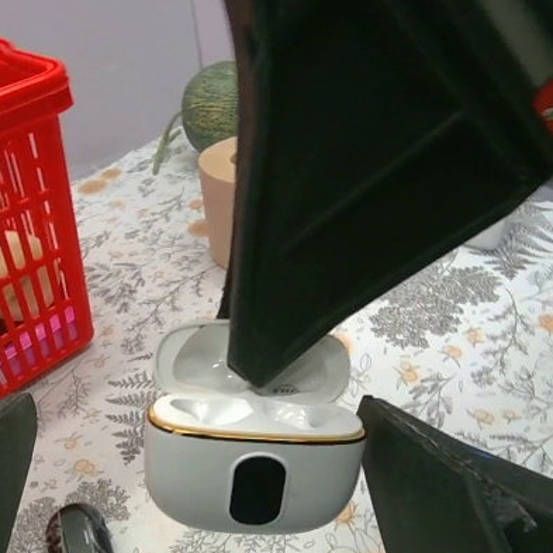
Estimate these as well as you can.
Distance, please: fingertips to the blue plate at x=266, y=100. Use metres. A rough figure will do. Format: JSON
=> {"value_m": null}
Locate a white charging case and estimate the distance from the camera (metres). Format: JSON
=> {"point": [248, 456], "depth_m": 0.13}
